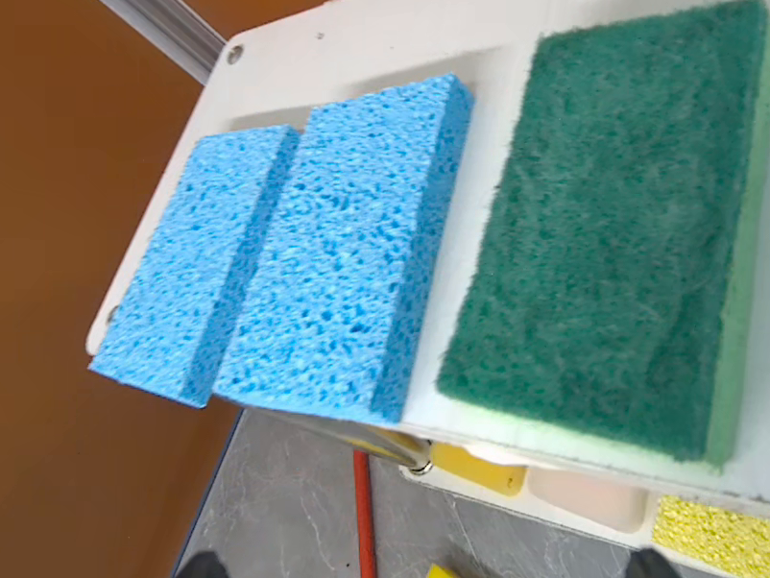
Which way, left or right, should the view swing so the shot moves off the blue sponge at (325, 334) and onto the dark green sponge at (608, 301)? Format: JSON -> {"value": "right"}
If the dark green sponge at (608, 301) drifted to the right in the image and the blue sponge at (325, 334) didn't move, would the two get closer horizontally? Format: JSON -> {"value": "no"}
